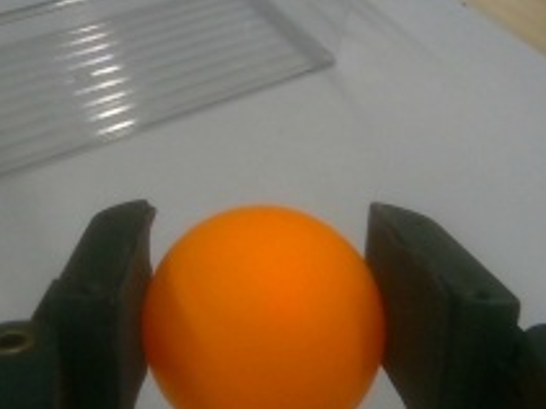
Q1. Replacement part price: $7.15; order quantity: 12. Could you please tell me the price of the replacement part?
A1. $7.15

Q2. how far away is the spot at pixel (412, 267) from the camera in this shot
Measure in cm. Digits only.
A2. 8.0

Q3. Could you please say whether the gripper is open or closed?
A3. The gripper appears to be closed around the orange ball, with a jaw on either side.

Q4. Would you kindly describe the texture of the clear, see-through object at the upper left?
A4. It has a row of parallel ridges across its surface.

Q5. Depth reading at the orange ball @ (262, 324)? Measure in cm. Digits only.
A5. 6.9

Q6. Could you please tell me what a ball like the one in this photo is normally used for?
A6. Playing games or sports

